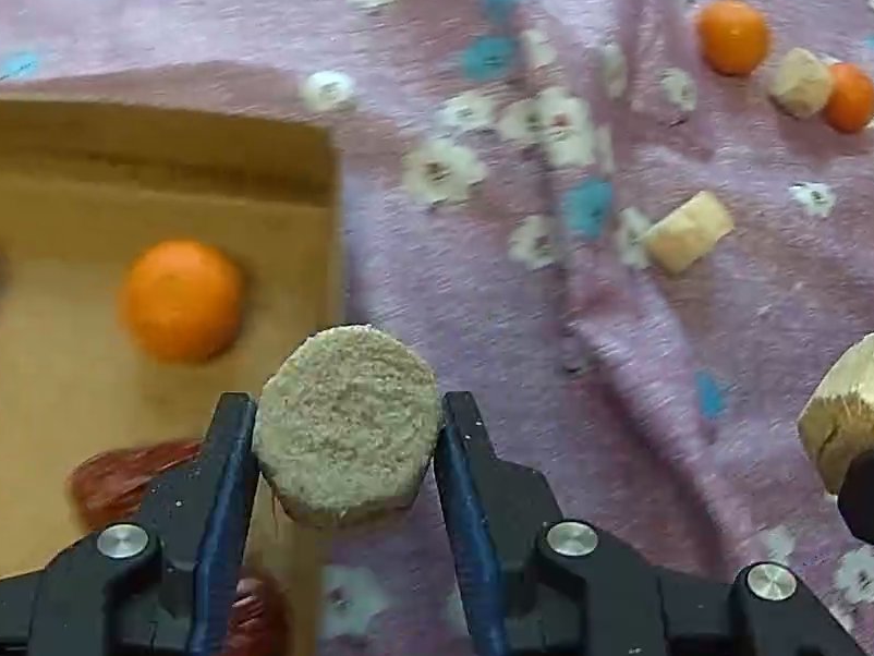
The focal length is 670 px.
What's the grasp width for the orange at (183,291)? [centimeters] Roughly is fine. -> 3 cm
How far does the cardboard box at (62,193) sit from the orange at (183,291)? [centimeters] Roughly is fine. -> 7 cm
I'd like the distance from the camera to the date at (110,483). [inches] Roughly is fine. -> 6 in
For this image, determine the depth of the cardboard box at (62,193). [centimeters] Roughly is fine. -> 22 cm
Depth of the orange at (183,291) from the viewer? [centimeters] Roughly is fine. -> 18 cm
